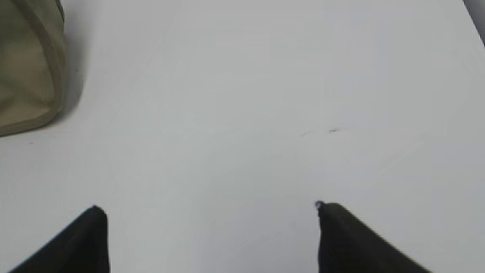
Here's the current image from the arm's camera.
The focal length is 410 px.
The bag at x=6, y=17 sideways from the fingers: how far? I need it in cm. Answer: left: 16.6
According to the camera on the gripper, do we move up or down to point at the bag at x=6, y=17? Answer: up
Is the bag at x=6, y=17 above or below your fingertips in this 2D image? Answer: above
